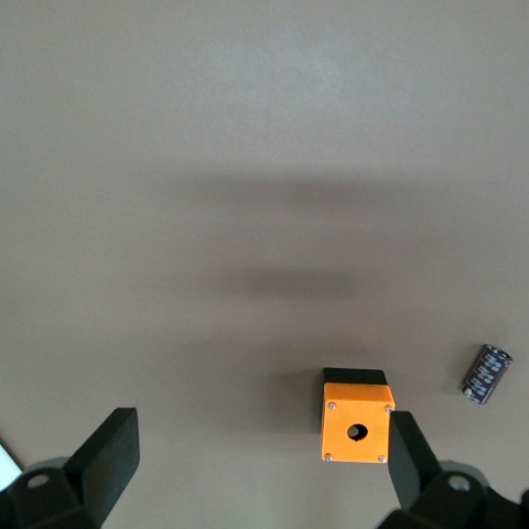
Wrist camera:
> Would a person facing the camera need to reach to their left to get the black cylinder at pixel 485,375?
yes
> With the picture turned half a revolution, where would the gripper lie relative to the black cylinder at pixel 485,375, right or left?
right
